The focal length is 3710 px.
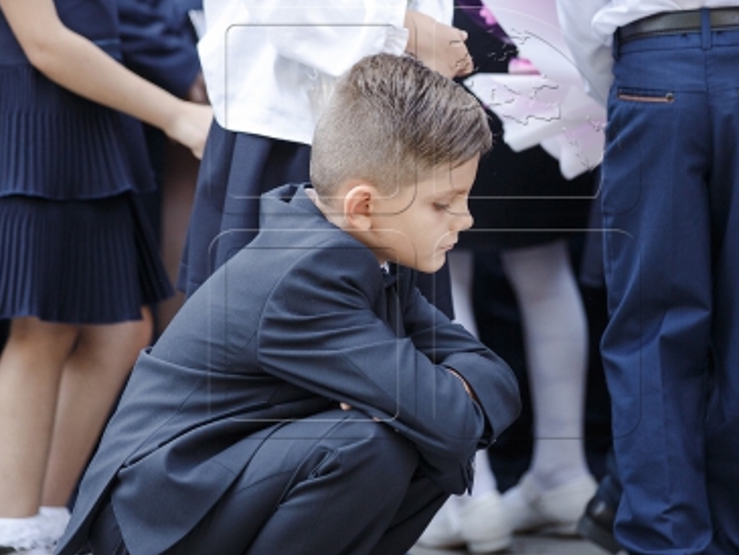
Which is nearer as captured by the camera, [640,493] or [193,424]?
[193,424]

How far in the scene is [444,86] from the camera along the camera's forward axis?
5913mm

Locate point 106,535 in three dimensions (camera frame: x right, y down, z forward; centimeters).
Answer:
(-42, 41, 597)

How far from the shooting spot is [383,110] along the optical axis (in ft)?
19.1

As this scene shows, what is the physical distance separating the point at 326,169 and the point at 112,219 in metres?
2.24

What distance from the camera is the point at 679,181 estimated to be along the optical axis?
22.5 feet

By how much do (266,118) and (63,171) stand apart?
4.17 feet

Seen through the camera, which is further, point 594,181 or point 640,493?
point 594,181

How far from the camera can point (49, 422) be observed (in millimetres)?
7978

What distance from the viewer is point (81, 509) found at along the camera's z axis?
19.6 feet

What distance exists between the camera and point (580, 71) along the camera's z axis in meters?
7.39

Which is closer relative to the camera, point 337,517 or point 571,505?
point 337,517

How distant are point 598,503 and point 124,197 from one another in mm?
1329

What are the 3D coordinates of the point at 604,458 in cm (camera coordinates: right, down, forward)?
(60, 47, 953)

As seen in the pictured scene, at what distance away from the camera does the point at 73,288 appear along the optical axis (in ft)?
26.0

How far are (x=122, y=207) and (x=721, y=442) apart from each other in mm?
1687

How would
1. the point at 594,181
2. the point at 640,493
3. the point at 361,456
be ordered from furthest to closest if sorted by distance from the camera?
the point at 594,181 > the point at 640,493 > the point at 361,456

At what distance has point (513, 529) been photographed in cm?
947

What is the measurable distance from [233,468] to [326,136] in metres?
0.55

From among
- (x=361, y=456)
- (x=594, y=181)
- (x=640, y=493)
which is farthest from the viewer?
(x=594, y=181)

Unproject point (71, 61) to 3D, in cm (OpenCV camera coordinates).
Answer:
(-62, -45, 778)

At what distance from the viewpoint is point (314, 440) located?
5791mm

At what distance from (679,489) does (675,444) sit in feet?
0.29
